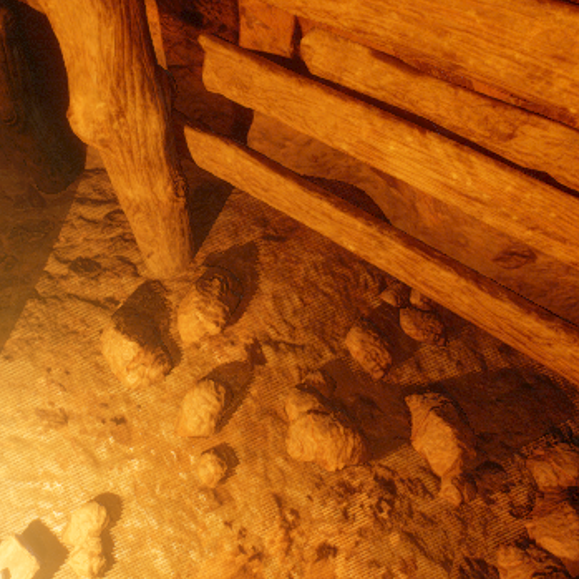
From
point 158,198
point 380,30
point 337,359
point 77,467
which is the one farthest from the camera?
point 337,359

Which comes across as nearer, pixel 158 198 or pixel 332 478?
pixel 158 198

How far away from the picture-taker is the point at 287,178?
7.16 feet

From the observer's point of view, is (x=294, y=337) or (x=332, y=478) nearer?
(x=332, y=478)

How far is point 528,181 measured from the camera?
5.05 feet

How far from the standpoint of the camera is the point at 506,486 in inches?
107

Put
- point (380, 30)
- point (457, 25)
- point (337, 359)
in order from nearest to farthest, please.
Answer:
point (457, 25), point (380, 30), point (337, 359)

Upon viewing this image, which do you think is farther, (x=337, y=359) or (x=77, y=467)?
(x=337, y=359)

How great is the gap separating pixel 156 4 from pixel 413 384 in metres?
2.39

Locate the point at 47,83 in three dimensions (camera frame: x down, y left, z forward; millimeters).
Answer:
(-1295, 1526, 3025)

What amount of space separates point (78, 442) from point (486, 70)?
8.04ft

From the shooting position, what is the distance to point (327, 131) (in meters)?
1.81

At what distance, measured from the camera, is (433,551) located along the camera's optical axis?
8.30 ft

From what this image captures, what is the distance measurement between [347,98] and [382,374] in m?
1.68

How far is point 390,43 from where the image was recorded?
4.60ft

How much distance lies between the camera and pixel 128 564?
254 centimetres

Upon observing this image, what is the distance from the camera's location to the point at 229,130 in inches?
121

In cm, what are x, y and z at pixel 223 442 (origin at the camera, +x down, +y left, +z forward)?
(74, 35, 276)

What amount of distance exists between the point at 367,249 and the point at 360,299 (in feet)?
3.08

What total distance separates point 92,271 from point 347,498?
6.15 feet

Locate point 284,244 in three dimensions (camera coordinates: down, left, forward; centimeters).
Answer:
(-27, 4, 311)

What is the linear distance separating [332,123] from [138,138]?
0.86 meters

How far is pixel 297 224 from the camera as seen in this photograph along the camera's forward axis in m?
3.15
